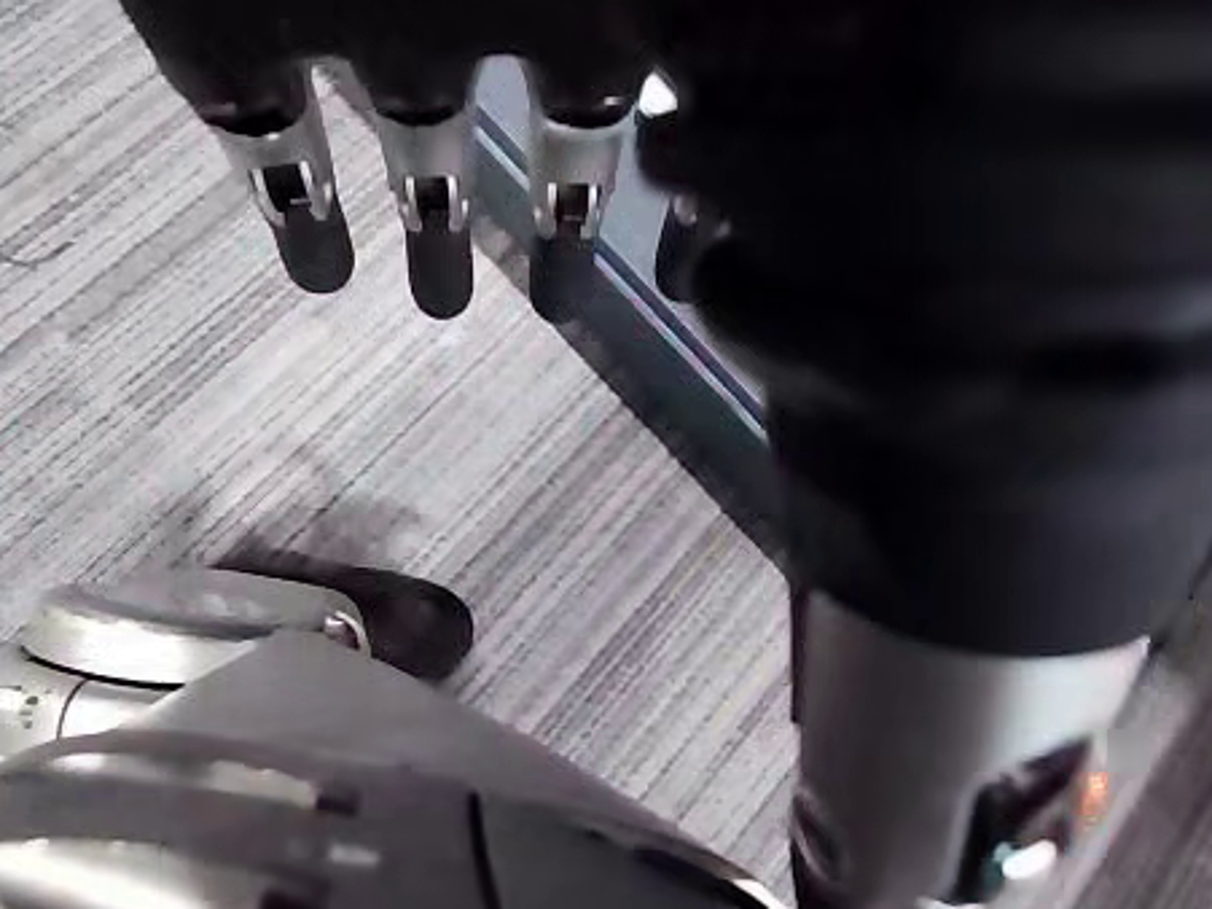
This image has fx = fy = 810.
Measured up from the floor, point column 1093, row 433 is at 51.7 centimeters.
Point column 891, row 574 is 49.9 centimeters above the floor.
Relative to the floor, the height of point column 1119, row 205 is 52.5 centimeters.
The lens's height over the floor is 56.5 centimeters.
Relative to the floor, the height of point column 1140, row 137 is 52.8 centimeters.
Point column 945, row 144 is 52.2 centimeters above the floor.
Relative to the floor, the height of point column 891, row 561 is 50.0 centimeters.
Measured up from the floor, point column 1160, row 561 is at 51.0 centimeters.
